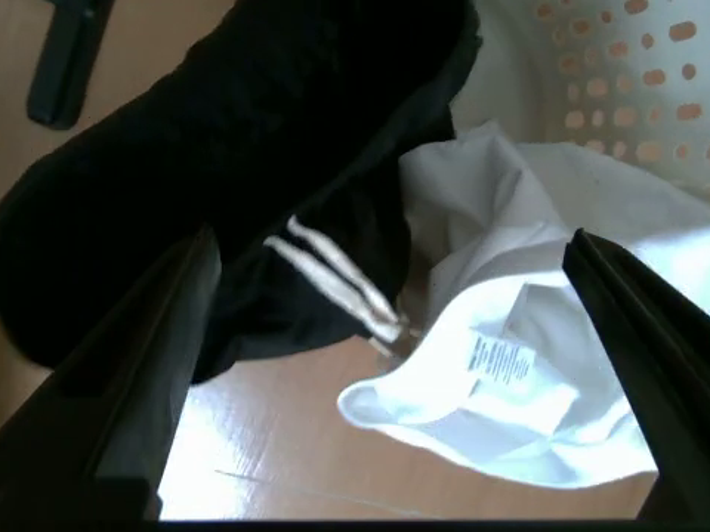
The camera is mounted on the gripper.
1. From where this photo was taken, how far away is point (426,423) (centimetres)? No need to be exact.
30 centimetres
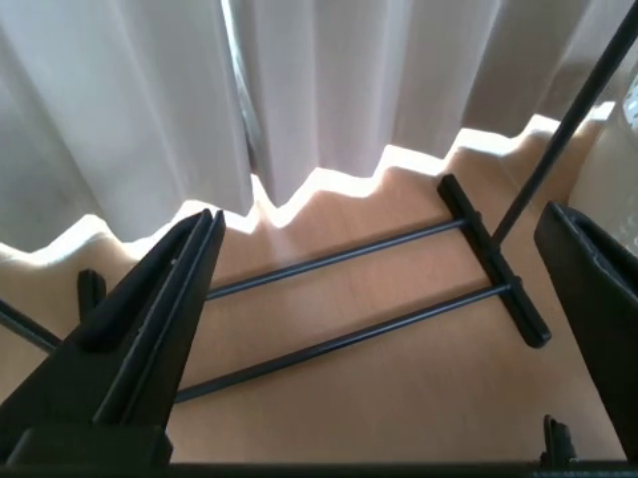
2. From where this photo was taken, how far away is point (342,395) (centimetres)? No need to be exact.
74 centimetres
